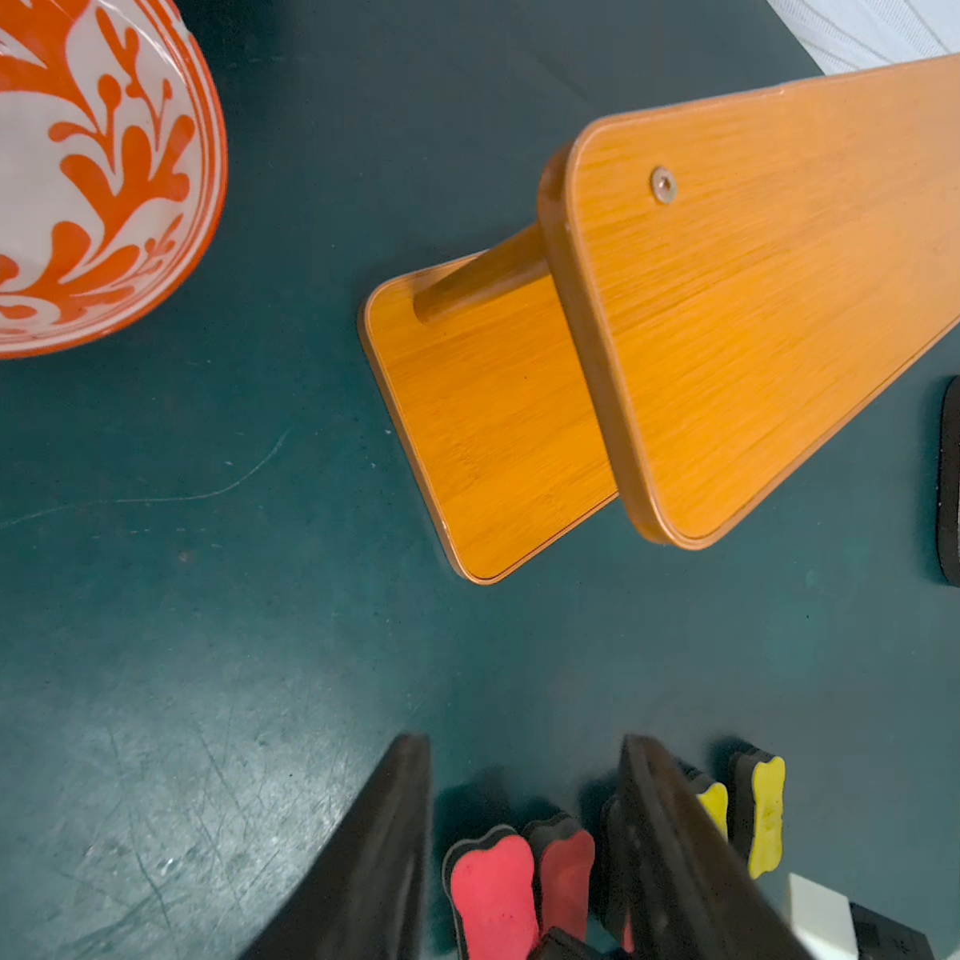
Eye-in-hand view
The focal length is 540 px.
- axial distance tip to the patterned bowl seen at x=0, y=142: 12 cm
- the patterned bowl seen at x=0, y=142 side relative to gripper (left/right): left
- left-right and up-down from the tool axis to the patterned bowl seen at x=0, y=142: left: 15 cm, up: 10 cm
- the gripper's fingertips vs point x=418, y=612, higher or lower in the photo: lower
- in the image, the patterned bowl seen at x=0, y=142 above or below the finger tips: above
